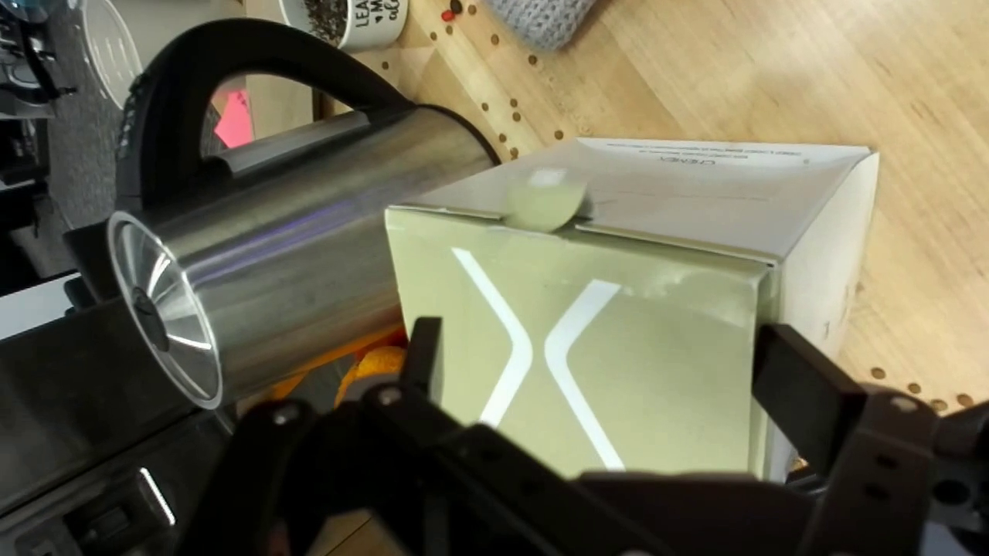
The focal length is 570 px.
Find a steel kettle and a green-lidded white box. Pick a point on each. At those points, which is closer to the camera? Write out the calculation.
Steel kettle: pixel (252, 259), depth ≈ 29.3 cm
Green-lidded white box: pixel (606, 259), depth ≈ 17.7 cm
Comparison: 17.7 < 29.3
Closer to the camera: green-lidded white box
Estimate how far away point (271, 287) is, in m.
0.296
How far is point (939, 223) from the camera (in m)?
0.254
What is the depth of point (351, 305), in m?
0.330
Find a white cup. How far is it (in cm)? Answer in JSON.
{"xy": [368, 22], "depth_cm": 37.7}
